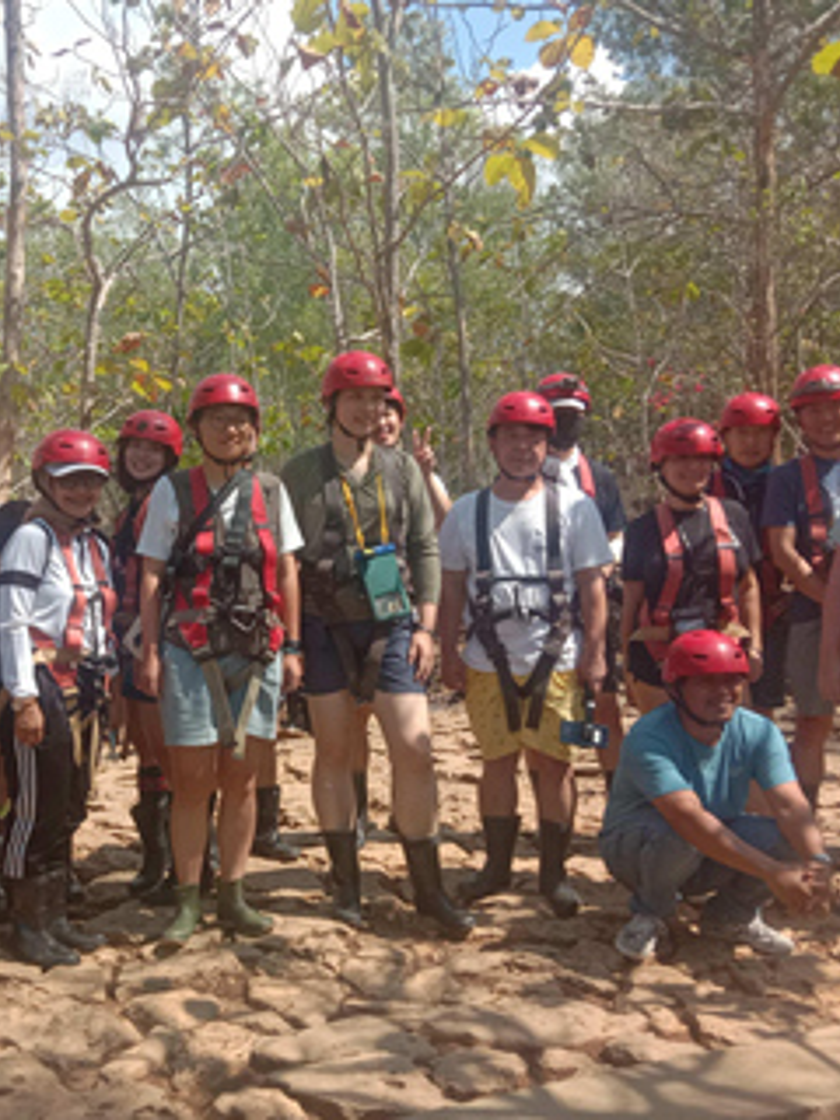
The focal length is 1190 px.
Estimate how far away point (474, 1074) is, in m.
3.613
